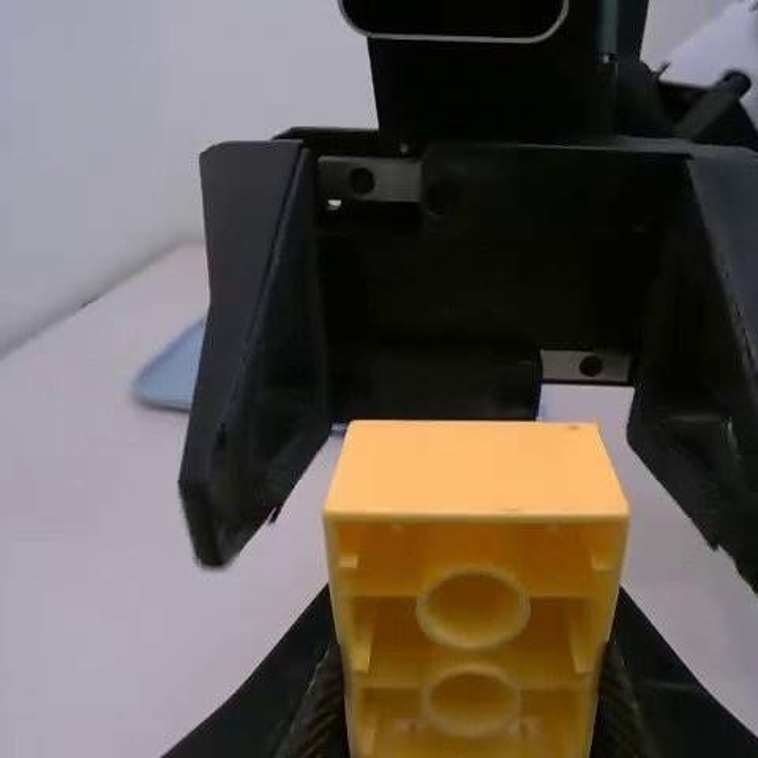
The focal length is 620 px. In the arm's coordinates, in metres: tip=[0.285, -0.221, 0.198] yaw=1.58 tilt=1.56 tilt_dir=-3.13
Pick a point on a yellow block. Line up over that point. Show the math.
Yellow block: at (474, 476)
Spot straight below the gripper: (458, 608)
Offset right in the image: about -0.001 m
Offset up in the image: about -0.013 m (measured parallel to the ground, though from here the point appears above the landing spot)
Image right, in the arm's axes = (cos(yaw), sin(yaw)) = (cos(1.58), sin(1.58)) = (-0.009, 1.000)
Image up, in the arm's axes = (-sin(yaw), cos(yaw)) = (-1.000, -0.009)
Move = offset right * image right + offset up * image up = -0.001 * (-0.009, 1.000) + (-0.013) * (-1.000, -0.009) = (0.013, -0.001) m
Target = tip + move = (0.285, -0.221) + (0.013, -0.001) = (0.298, -0.222) m
Length of the move = sqrt(0.013^2 + (-0.001)^2) = 0.013 m
Lined up before moving (within 0.02 m)? 0.013 < 0.02, so yes
